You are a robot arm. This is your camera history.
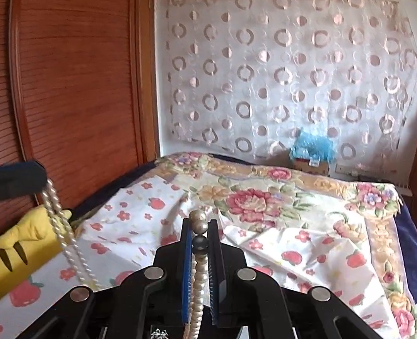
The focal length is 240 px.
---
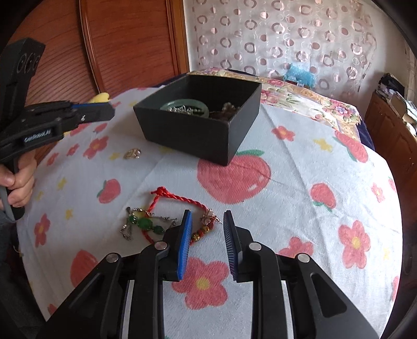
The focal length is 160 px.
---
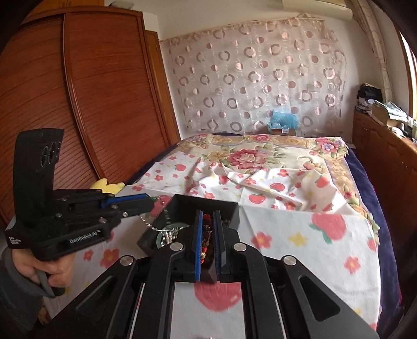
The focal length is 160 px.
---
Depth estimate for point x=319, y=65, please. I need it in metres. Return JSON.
{"estimate_m": 1.146}

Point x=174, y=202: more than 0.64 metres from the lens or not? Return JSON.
{"estimate": false}

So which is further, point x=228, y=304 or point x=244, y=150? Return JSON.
{"estimate": "point x=244, y=150"}

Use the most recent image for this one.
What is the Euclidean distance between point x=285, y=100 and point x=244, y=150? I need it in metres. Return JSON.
{"estimate_m": 1.069}

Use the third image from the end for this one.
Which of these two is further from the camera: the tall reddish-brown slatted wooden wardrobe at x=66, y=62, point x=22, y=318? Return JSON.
{"estimate": "tall reddish-brown slatted wooden wardrobe at x=66, y=62"}

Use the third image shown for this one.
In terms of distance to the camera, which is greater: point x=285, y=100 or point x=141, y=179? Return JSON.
{"estimate": "point x=285, y=100"}

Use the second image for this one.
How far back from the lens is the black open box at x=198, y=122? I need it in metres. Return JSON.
{"estimate_m": 0.143}

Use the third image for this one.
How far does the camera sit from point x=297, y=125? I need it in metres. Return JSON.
{"estimate_m": 1.648}

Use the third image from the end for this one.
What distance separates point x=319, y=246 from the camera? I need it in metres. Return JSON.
{"estimate_m": 0.796}

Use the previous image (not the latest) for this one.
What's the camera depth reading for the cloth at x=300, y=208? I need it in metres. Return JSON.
{"estimate_m": 0.134}

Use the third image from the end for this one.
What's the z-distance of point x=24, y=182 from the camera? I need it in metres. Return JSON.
{"estimate_m": 0.109}

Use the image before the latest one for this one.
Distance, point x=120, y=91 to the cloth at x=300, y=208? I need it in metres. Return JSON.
{"estimate_m": 1.074}

